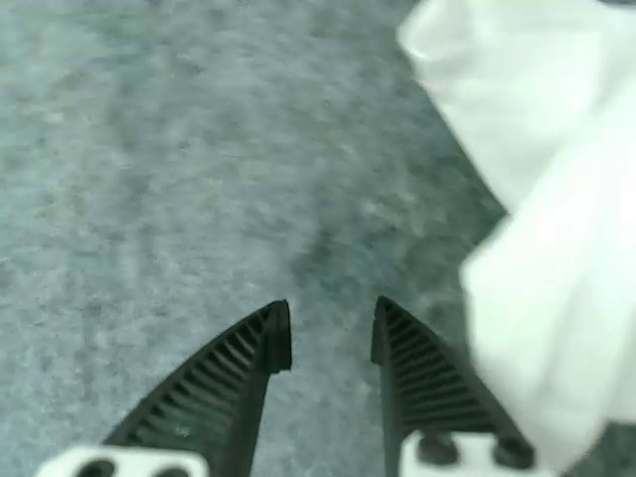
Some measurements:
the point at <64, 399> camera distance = 15.6 cm
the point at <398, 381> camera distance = 9.6 cm
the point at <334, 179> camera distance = 15.2 cm
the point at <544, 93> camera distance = 14.0 cm
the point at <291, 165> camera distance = 15.2 cm
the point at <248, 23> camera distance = 15.0 cm
